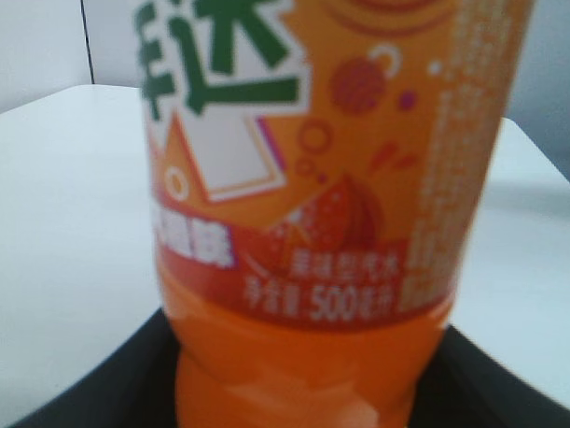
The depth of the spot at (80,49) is 585 millimetres.
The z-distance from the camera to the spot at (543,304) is 232 millimetres.
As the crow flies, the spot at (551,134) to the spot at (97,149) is 493 millimetres.
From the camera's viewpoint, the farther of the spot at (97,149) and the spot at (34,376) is the spot at (97,149).
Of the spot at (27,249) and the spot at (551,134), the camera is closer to the spot at (27,249).
